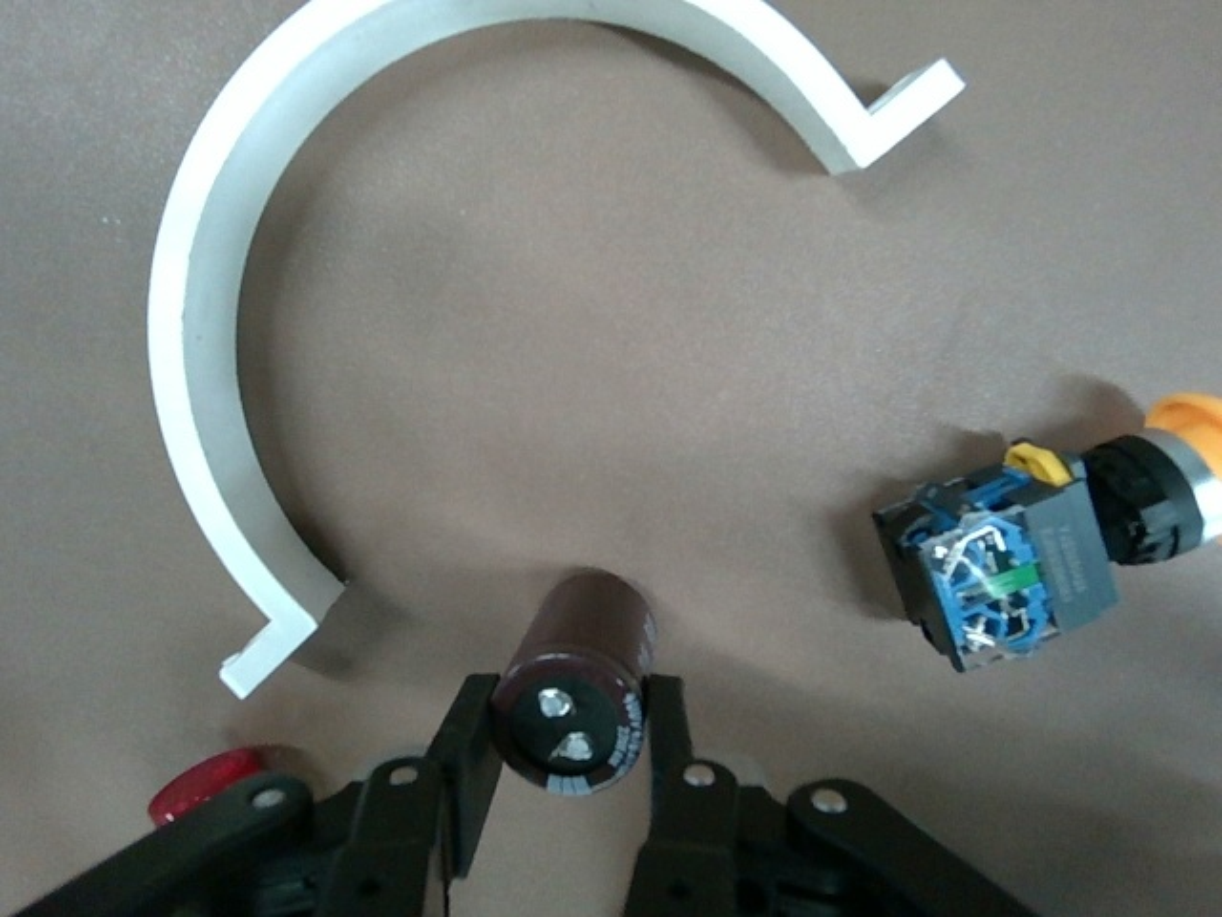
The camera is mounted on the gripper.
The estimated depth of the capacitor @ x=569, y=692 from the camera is 13 cm.
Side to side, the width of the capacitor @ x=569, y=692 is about 3 cm.
